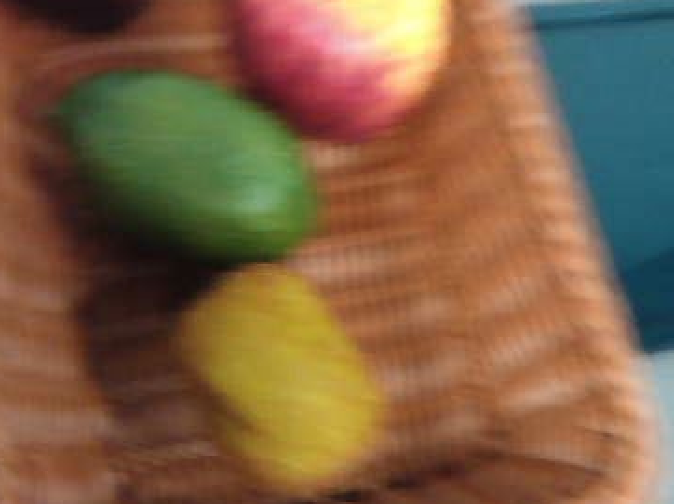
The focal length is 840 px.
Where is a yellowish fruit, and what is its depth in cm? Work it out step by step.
Pixel: (280, 376)
Opposite edges: (215, 284), (344, 475)
Size in pixels = √((344 - 215)² + (475 - 284)²) = 230 px
Real size ≈ 7.0 cm
Depth = focal length · real size / size in pixels = 840 · 7.0 / 230 = 25.6 cm
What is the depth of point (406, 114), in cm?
30.8
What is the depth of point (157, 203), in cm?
25.6
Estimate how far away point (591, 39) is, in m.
0.39
